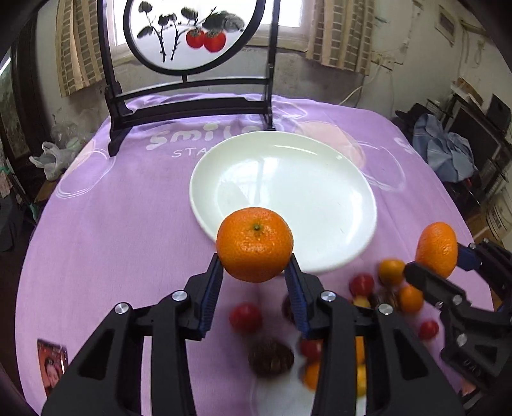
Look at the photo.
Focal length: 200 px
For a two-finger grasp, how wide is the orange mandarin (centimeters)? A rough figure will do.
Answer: 4 cm
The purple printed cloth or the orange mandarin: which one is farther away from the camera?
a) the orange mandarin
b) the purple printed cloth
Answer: b)
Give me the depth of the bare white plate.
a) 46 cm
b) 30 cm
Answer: b)
